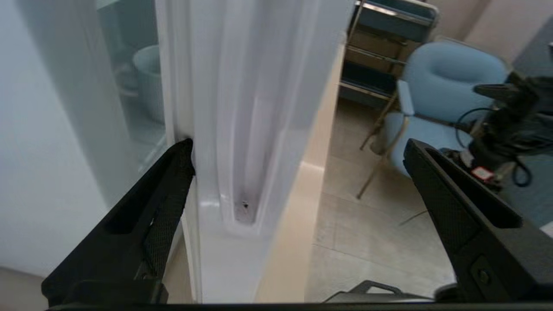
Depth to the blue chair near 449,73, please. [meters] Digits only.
1.414
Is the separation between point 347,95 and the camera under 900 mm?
no
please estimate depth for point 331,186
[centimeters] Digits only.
164.6
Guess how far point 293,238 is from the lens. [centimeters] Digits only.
35.3
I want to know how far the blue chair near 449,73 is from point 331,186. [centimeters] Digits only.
84.8
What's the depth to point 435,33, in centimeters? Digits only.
177.5
